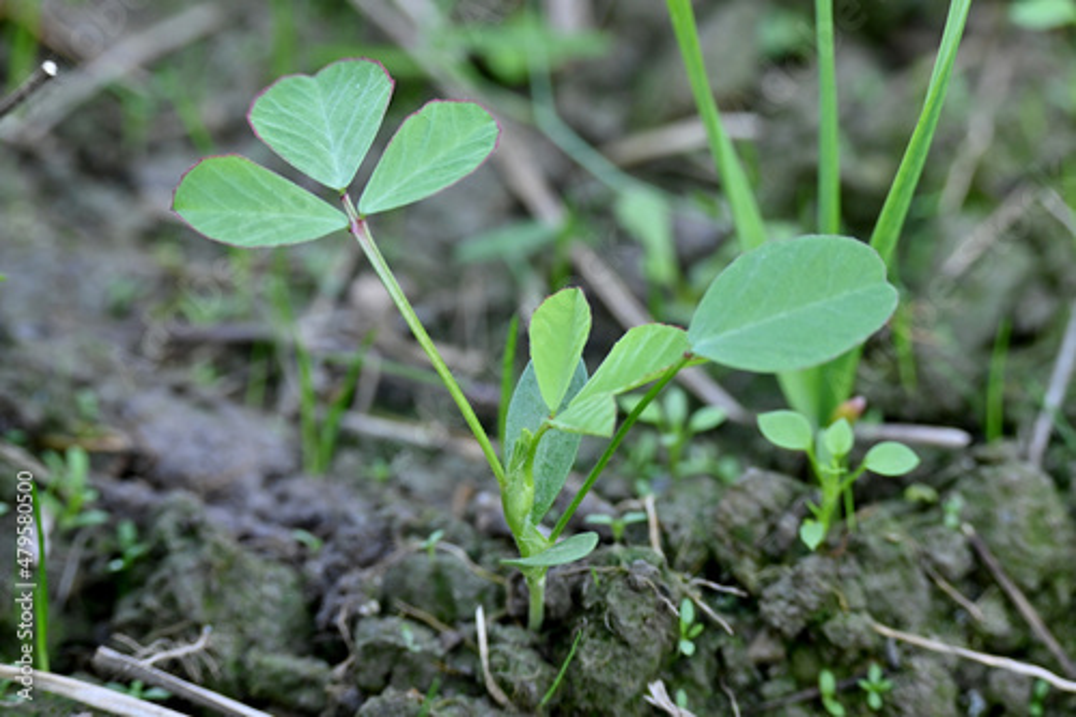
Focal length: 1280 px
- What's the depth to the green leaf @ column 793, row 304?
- It's 11.4 cm away.
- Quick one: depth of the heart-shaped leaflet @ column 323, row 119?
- 12.6 cm, roughly.
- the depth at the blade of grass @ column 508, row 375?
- Its depth is about 14.8 cm.
